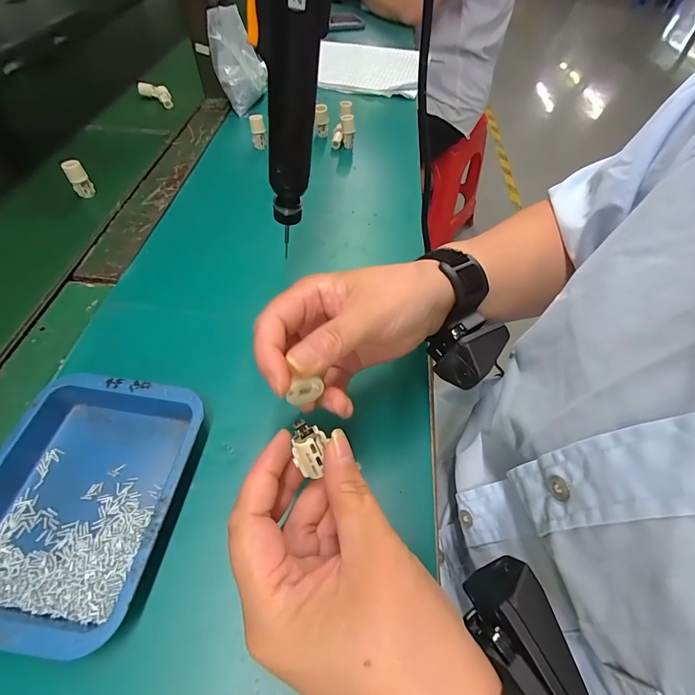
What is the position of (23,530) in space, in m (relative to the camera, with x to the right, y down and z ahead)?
(-0.205, 0.116, 0.241)

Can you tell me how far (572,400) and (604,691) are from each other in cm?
13.9

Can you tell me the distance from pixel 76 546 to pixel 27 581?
0.027m

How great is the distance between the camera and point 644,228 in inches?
7.34

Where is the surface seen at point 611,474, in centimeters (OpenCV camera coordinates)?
(10.7, 5.1, 15.4)

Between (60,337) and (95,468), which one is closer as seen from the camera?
(95,468)

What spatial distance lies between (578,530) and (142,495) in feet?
0.843

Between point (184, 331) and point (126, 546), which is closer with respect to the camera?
point (126, 546)

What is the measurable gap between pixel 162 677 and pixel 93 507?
714 millimetres

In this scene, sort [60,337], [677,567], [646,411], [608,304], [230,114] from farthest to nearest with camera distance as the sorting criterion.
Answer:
[230,114] > [60,337] > [608,304] > [646,411] > [677,567]

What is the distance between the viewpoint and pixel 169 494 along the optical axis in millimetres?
242

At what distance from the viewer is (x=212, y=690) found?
0.740m

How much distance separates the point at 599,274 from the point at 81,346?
384mm

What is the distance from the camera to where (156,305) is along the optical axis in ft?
1.165

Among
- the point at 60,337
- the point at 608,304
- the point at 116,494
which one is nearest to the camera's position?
the point at 608,304

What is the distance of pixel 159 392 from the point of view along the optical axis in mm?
282

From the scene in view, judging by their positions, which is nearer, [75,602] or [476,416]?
[75,602]

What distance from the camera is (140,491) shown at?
0.853ft

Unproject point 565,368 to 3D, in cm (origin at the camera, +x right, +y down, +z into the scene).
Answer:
(11.3, 1.1, 19.9)

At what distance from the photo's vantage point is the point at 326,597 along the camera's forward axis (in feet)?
0.471

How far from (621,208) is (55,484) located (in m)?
0.425

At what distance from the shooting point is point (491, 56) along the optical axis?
3.455 feet
